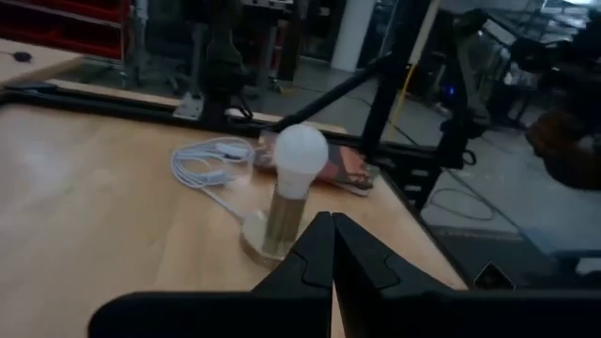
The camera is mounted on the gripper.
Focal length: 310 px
Tell me the actual length of the bulb. (Unit: cm) No need to be exact. Reply in plain English.
Answer: Probably 8 cm.
Can the hand, opened 10 cm, get around the bulb? (yes/no)
Answer: Yes
If I'm looking through this camera, how far away is the bulb (cm)? No need to be exact. Reply in plain English.
Answer: Roughly 32 cm from the viewpoint.
